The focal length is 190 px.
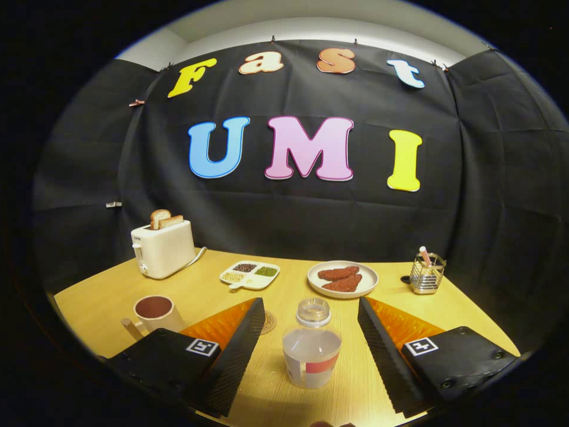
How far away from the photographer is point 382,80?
62.1cm

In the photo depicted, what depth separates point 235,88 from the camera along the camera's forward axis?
73.3 centimetres

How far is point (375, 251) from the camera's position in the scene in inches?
28.19

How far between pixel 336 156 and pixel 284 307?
61.7 cm

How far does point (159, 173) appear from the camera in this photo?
847 millimetres

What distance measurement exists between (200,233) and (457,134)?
4.431 feet

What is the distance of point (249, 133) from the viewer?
74.4cm

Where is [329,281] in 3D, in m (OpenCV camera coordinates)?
(0.118, 0.214, 0.493)

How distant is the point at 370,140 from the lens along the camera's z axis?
2.194ft

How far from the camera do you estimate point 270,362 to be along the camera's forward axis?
0.696 feet

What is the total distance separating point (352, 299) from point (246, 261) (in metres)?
0.357

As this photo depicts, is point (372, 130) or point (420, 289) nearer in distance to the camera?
point (420, 289)

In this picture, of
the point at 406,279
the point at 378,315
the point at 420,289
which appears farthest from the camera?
the point at 406,279

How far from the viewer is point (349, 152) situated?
68.9cm

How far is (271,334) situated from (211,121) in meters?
0.934

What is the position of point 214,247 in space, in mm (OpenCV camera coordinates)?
(-320, 168, 830)

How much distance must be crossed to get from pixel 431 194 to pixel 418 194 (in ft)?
0.230

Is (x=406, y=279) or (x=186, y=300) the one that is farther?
(x=406, y=279)

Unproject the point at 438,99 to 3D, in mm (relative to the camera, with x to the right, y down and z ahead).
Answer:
(735, -698, 573)

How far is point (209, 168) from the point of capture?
2.592 ft

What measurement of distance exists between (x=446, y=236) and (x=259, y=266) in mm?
817

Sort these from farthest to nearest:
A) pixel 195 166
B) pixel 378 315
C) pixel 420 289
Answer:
1. pixel 195 166
2. pixel 420 289
3. pixel 378 315

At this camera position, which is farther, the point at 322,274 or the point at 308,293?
the point at 322,274
